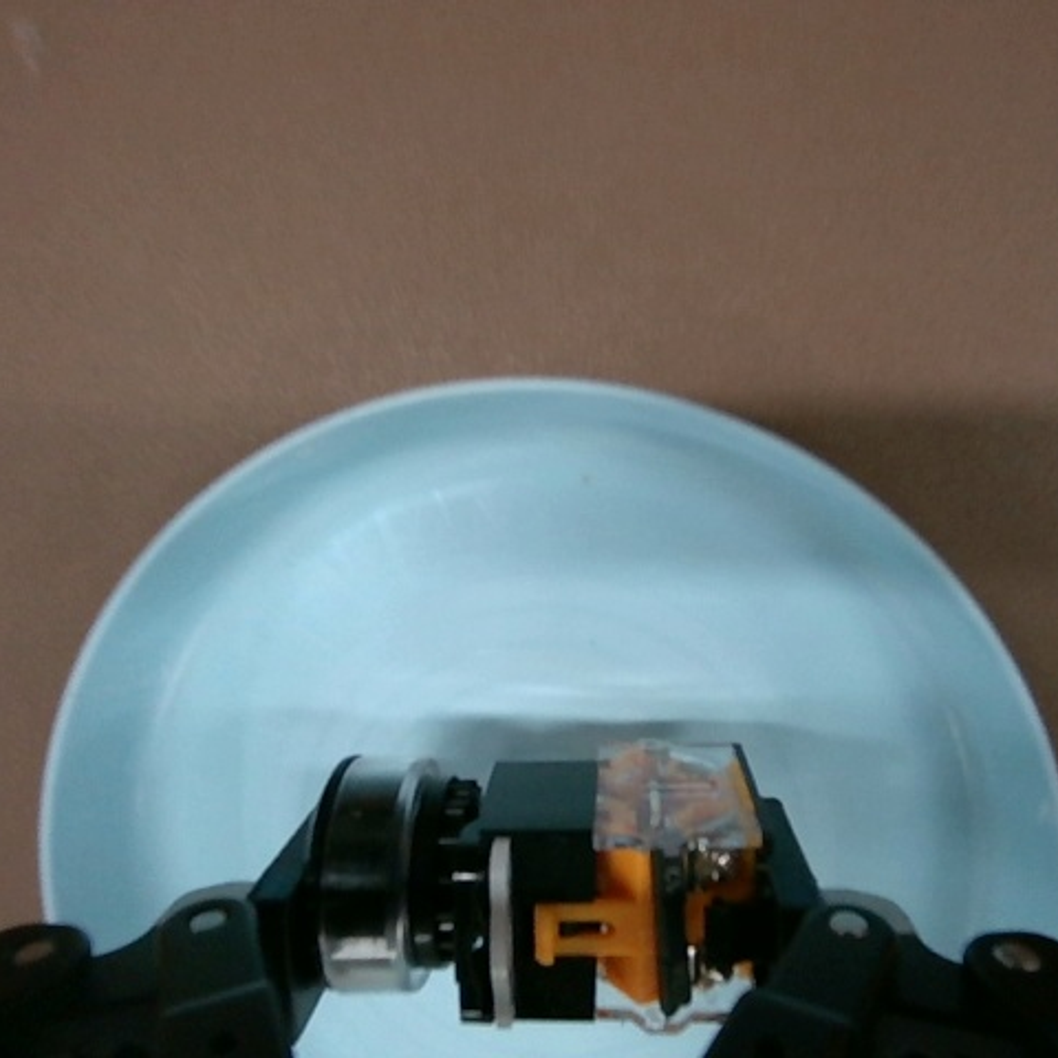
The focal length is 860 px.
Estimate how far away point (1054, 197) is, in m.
0.145
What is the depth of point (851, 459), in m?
0.153
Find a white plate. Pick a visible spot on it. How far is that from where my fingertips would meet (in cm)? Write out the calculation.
Where the fingertips would meet: pixel (550, 861), depth ≈ 16.4 cm
White plate: pixel (472, 574), depth ≈ 15.5 cm
Forward = object depth - fingertip depth = 15.5 - 16.4 = -0.9 cm
Right of the fingertips ≈ -1.3 cm
Down from the fingertips ≈ -5.6 cm
Distance = sqrt(forward^2 + right^2 + down^2) = sqrt((-0.9)^2 + (-1.3)^2 + (-5.6)^2) = 5.8 cm
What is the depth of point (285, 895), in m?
0.120
